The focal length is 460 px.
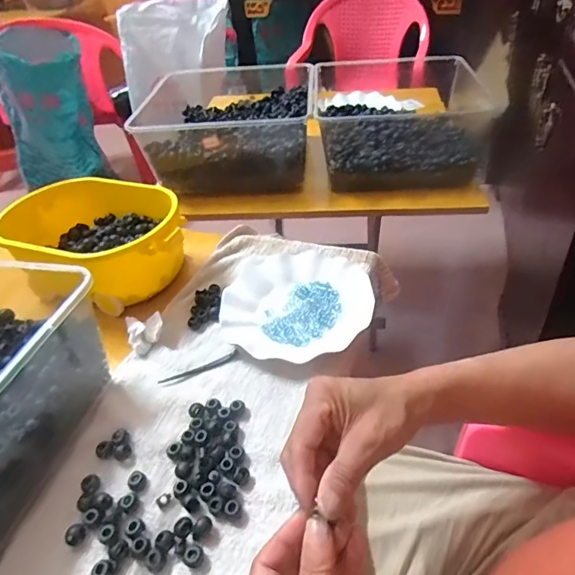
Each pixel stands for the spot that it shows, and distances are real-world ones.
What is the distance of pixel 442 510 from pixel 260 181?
65.0 centimetres

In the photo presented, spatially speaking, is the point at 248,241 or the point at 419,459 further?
the point at 248,241

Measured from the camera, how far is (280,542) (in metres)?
0.318

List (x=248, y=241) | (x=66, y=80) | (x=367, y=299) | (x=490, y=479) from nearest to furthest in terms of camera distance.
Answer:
(x=490, y=479) < (x=367, y=299) < (x=248, y=241) < (x=66, y=80)

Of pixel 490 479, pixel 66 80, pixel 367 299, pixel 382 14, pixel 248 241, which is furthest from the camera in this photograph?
pixel 382 14

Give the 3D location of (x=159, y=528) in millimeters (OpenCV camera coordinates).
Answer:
(-106, 201, 407)

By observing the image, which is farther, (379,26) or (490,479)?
(379,26)

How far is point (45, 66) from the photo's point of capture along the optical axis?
4.411 ft

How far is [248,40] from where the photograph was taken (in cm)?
182.6

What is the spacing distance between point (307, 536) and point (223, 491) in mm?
123

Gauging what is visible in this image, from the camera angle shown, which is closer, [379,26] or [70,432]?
[70,432]

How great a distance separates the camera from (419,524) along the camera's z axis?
42.8cm

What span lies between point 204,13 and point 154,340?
1.417m

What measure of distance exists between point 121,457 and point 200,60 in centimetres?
149.1

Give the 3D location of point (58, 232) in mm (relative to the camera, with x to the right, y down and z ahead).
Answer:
(-335, -82, 703)

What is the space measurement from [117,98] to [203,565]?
182.3 cm

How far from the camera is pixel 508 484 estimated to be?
43.3cm

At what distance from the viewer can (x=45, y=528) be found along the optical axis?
1.345 feet

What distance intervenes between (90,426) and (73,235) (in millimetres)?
330

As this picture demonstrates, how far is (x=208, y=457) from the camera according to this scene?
1.446 ft

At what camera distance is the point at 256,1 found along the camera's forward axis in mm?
1702

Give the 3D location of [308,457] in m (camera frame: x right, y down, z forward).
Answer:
(0.016, 0.117, 0.324)

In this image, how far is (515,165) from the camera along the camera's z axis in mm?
1543
